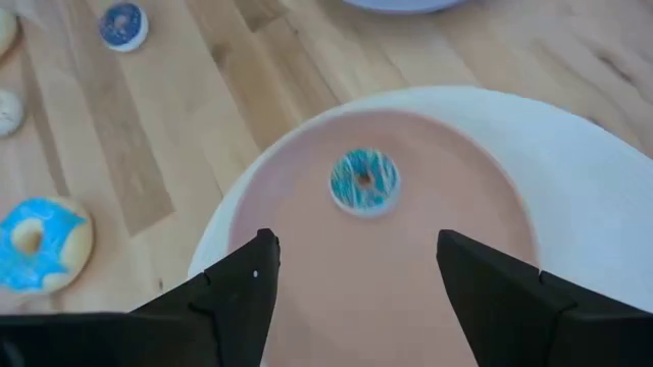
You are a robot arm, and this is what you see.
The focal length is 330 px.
right or left: where does the pink plate at pixel <363, 312> have to go to get to the small blue donut at pixel <26, 268>?
[A] right
[B] left
[B]
Can you tell me which way the gripper should slide sideways to line up with the mini blue donut at pixel <123, 21>?
[A] right
[B] left
[B]
If the mini blue donut at pixel <123, 21> were picked up and set down at the mini teal donut at pixel <365, 179>, which way would it have moved across the image: left or right?
[A] left
[B] right
[B]
Image-space vertical direction needed to move the small blue donut at pixel <26, 268> onto the mini blue donut at pixel <123, 21>: up or down?
[A] down
[B] up
[B]
Image-space vertical direction needed to move the mini blue donut at pixel <123, 21> onto the pink plate at pixel <363, 312>: up or down?
[A] down
[B] up
[A]
In the image, does the pink plate at pixel <363, 312> appear up or down from the mini teal donut at pixel <365, 179>?
[A] up
[B] down
[B]
